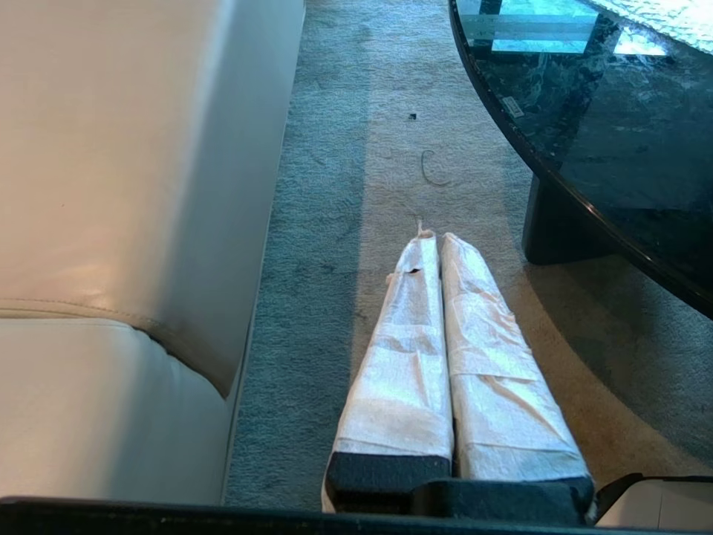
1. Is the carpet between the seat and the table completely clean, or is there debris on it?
There are a few small bits of debris on it, including a curved thread-like strand.
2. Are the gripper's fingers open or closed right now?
The gripper is closed, with its two wrapped fingers close together.
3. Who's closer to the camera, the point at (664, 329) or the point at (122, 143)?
the point at (122, 143)
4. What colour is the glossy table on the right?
Black
